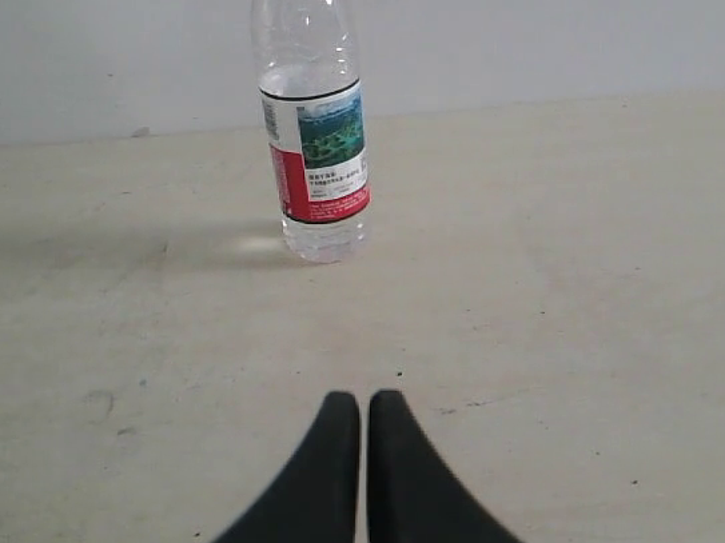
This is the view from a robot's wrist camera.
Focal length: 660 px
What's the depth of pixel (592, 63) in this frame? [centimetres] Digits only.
64

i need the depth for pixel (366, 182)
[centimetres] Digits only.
47

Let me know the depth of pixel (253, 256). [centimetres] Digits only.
49

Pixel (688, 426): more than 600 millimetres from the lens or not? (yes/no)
No

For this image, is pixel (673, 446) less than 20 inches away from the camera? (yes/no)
Yes

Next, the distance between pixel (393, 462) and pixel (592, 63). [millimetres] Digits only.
636

